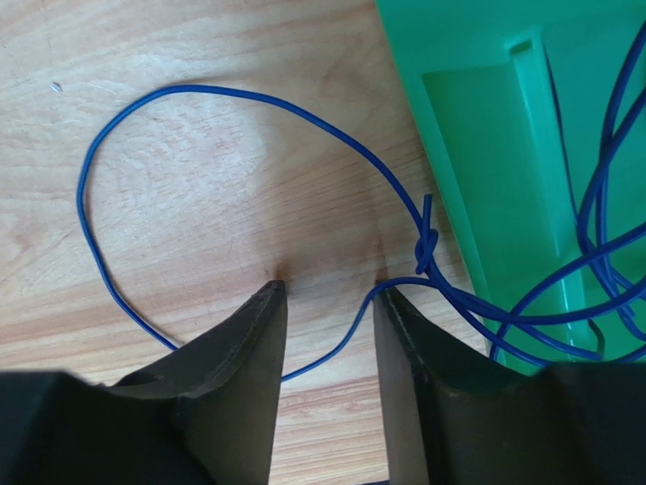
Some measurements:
Next: the point at (393,383) or the point at (410,264), which is closer to the camera?
point at (393,383)

need distance the point at (393,383) to the point at (548,306)
Report lengths in cm. Digits only.
3.8

Check whether the distance from the camera to the point at (334,392) is below 7.6 centimeters. True or false?
false

Quick one: depth of the point at (326,418), in cm? Digits only.
18.7

Is the camera more than 20 centimeters away from the point at (193,96)? True or false?
false

Order the point at (548,306) and the point at (6,344) by distance to the camera: which is closest?
point at (548,306)

